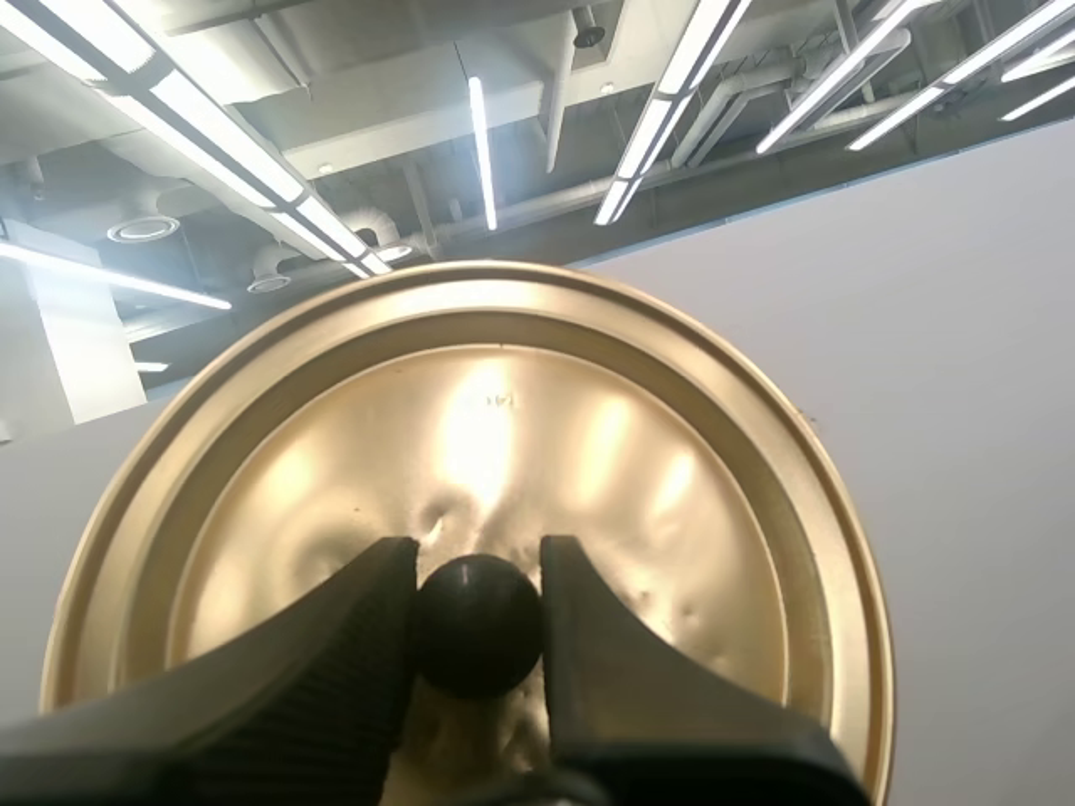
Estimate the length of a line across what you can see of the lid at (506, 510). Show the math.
Real span ~ 15.3 cm
Edges: (123, 468), (868, 551)
Span in pixels = sqrt((868 - 123)**2 + (551 - 468)**2) = 750 px
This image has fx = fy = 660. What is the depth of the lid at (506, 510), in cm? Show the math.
Distance from the camera = focal length * real span / span in pixels = 660 * 15.3 / 750 = 13.5 cm
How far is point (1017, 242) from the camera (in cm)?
48.2
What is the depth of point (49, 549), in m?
0.45
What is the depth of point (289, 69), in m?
2.26
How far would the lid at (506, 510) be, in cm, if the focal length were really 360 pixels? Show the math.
Distance from the camera = focal length * real span / span in pixels = 360 * 15.3 / 750 = 7.3 cm
